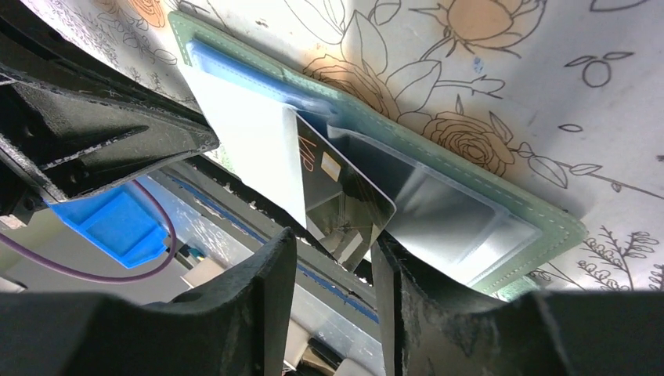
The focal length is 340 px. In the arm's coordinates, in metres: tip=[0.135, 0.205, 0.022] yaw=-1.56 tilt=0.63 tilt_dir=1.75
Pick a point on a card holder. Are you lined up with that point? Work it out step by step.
Card holder: at (245, 66)
Where the gripper would land if lowered straight down: (336, 229)
Error right in the image ≈ -0.048 m
Error up in the image ≈ 0.058 m
Image right, in the arm's axes = (cos(yaw), sin(yaw)) = (cos(-1.56), sin(-1.56)) = (0.011, -1.000)
Image up, in the arm's axes = (-sin(yaw), cos(yaw)) = (1.000, 0.011)
Move = error right · image right + error up · image up = -0.048 · (0.011, -1.000) + 0.058 · (1.000, 0.011) = (0.057, 0.049) m
New position = tip + move = (0.135, 0.205) + (0.057, 0.049) = (0.192, 0.254) m
Distance to move = √(0.057² + 0.049²) = 0.075 m
Lined up (within 0.02 m)? 0.075 ≥ 0.02, so no
